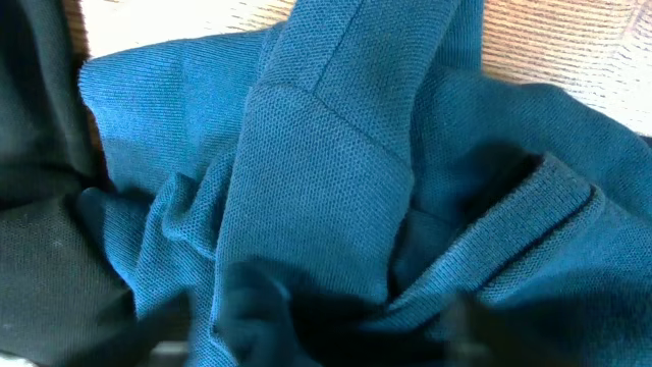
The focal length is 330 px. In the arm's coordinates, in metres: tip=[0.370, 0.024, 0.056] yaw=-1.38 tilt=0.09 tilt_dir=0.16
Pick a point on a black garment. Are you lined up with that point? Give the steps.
Black garment: at (64, 295)
Where the gripper would land: (323, 295)
Offset right in the image ≈ -0.100 m
Offset up in the image ≈ -0.020 m
Image right, in the arm's axes = (cos(yaw), sin(yaw)) = (cos(-1.38), sin(-1.38)) = (0.190, -0.982)
Image up, in the arm's axes = (-sin(yaw), cos(yaw)) = (0.982, 0.190)
Move = offset right · image right + offset up · image up = -0.100 · (0.190, -0.982) + (-0.020) · (0.982, 0.190) = (-0.039, 0.094) m
Goal = tip + move = (0.370, 0.024) + (-0.039, 0.094) = (0.331, 0.118) m
Distance to move = √((-0.039)² + 0.094²) = 0.102 m
Lined up (within 0.02 m)? 0.102 ≥ 0.02, so no
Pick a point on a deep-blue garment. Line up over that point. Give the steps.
Deep-blue garment: at (320, 139)
Where the gripper would land: (323, 295)
Offset right in the image ≈ -0.001 m
Offset up in the image ≈ 0.045 m
Image right, in the arm's axes = (cos(yaw), sin(yaw)) = (cos(-1.38), sin(-1.38)) = (0.190, -0.982)
Image up, in the arm's axes = (-sin(yaw), cos(yaw)) = (0.982, 0.190)
Move = offset right · image right + offset up · image up = -0.001 · (0.190, -0.982) + 0.045 · (0.982, 0.190) = (0.044, 0.010) m
Goal = tip + move = (0.370, 0.024) + (0.044, 0.010) = (0.414, 0.034) m
Distance to move = √(0.044² + 0.010²) = 0.045 m
Lined up before moving (within 0.02 m)? 0.045 ≥ 0.02, so no
